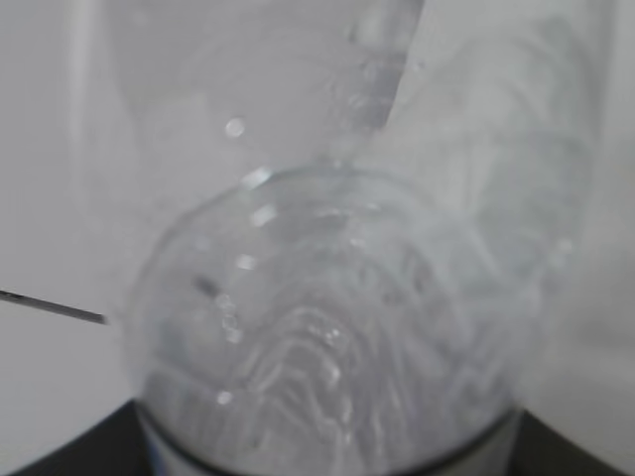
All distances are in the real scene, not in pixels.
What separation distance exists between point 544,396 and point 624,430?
3.5 cm

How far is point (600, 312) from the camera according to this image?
17.6 cm

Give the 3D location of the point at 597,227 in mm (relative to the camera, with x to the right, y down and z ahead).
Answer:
(108, 2, 190)

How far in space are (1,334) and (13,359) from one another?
0.02 meters

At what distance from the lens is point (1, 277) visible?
0.33 m

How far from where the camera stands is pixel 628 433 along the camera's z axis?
155 millimetres

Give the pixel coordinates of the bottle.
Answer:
[327,298]

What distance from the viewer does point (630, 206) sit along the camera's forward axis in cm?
17.9

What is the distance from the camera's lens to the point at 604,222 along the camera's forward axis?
0.19 meters

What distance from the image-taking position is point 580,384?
0.18 m

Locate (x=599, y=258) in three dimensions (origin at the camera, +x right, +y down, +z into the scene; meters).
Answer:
(0.106, 0.014, 0.184)

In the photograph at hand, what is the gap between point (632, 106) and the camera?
19.5cm

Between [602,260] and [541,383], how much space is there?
0.175ft

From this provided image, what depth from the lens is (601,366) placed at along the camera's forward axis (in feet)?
0.56

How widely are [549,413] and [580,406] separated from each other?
16 mm
